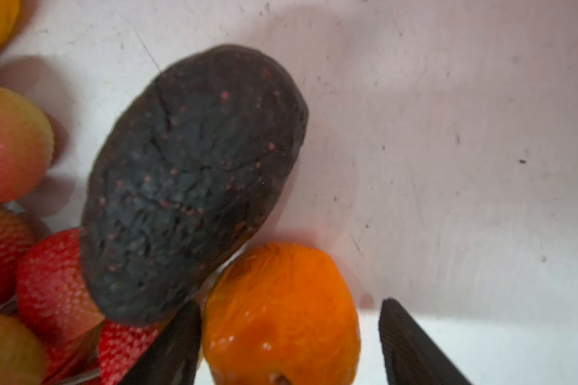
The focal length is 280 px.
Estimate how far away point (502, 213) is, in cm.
10.6
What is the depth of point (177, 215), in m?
0.068
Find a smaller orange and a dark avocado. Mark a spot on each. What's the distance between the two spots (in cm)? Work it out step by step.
Smaller orange: at (281, 326), depth ≈ 8.2 cm
Dark avocado: at (198, 155), depth ≈ 6.5 cm
Gap in the image plane ≈ 5.1 cm
Depth gap = 8.2 − 6.5 = 1.7 cm
Straight-line distance = √(gap in the image plane² + depth gap²) = √(5.1² + 1.7²) = 5.4 cm
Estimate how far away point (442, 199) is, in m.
0.107
